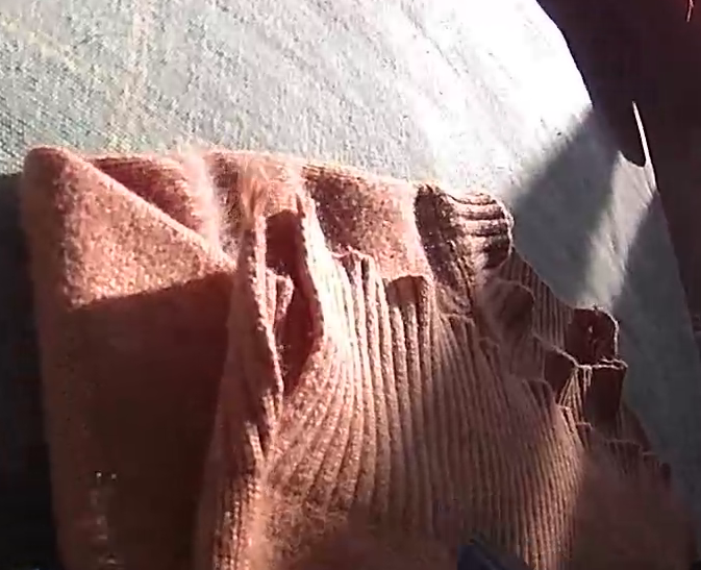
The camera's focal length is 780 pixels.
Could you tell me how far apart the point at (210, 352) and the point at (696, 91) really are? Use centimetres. Around 106.6 cm, point to point.
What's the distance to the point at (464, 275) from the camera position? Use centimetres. It's 29.1 cm away.
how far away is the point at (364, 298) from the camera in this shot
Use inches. Looks like 8.8 in.
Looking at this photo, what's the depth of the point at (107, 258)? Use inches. 5.7 in from the camera.
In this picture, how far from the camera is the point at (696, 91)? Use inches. It's 40.5 in away.
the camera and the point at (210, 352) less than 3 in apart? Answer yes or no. No
